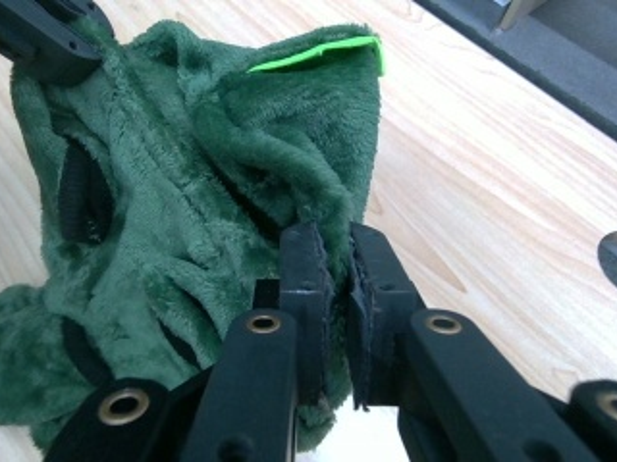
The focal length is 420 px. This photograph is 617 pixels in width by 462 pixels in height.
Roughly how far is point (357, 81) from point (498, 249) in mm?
206

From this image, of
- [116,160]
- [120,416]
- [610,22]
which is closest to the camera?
[120,416]

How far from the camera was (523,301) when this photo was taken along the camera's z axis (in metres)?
0.261

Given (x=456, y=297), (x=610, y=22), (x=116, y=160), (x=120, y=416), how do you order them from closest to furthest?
(x=120, y=416), (x=116, y=160), (x=456, y=297), (x=610, y=22)

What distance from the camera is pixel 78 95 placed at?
0.150 meters

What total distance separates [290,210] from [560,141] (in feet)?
0.960

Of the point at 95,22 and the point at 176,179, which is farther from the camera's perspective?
the point at 95,22

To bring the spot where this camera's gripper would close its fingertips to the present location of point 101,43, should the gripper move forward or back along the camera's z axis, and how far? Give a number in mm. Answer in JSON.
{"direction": "forward", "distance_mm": 36}

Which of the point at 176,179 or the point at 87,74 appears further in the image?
the point at 87,74

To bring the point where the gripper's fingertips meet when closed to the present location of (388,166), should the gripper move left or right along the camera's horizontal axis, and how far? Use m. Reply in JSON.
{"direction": "right", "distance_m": 0.052}

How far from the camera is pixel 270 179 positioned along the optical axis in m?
0.116

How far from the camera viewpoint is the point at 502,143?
12.51 inches

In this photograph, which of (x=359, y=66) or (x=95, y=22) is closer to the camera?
(x=359, y=66)

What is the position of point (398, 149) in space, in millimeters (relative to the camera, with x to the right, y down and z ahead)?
(65, -60, 308)

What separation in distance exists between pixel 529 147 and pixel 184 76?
27.4 centimetres

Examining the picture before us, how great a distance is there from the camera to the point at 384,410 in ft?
0.742

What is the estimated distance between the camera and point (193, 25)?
354 millimetres

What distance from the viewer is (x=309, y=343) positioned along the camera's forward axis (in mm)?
77

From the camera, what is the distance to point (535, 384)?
0.239m

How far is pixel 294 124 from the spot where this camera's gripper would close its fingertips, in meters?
0.036

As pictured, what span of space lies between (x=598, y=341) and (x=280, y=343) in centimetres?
26.3

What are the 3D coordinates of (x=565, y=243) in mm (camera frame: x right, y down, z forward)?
(171, 8, 283)

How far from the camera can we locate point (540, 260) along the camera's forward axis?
0.275 m

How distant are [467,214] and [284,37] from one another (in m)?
0.211

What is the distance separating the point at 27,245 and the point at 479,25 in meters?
1.504

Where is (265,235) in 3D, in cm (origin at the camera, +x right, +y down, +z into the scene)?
(-1.2, 0.1, 11.7)

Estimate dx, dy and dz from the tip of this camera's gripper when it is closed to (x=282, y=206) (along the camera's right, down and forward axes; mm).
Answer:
(-12, -13, 4)
